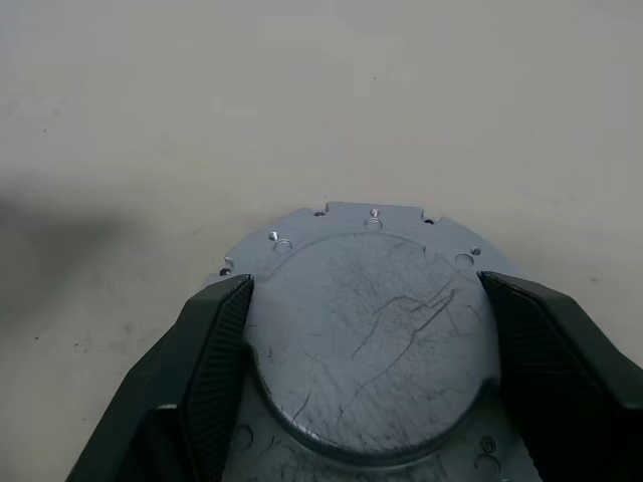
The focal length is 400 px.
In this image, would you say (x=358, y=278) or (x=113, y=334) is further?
(x=113, y=334)

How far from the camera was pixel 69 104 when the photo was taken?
179 mm

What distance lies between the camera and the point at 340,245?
0.105 meters

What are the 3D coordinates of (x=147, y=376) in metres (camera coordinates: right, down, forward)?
(-0.026, 0.021, 0.062)

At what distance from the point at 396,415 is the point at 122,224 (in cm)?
11.4

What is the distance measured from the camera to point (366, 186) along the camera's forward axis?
149 millimetres

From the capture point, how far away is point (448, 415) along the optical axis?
78mm

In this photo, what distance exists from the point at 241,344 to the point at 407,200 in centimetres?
8.5

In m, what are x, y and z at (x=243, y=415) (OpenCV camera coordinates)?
(-0.015, 0.036, 0.082)

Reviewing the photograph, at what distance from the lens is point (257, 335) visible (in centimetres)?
9.0

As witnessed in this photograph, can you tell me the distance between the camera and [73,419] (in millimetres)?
106

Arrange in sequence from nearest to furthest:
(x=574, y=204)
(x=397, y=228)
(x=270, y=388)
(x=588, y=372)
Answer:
(x=588, y=372), (x=270, y=388), (x=397, y=228), (x=574, y=204)

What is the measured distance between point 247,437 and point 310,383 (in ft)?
0.054

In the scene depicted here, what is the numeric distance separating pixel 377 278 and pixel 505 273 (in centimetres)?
3.4

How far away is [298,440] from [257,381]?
0.58 inches

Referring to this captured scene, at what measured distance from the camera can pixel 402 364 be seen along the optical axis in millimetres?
84

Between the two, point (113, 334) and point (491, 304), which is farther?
point (113, 334)

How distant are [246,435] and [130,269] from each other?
76 mm

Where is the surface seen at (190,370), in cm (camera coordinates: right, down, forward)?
(-2.0, 2.0, 6.2)

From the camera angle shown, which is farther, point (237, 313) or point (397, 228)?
point (397, 228)

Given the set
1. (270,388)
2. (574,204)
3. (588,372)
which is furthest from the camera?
(574,204)

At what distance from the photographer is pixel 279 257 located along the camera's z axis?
105 mm

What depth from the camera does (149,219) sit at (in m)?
0.142
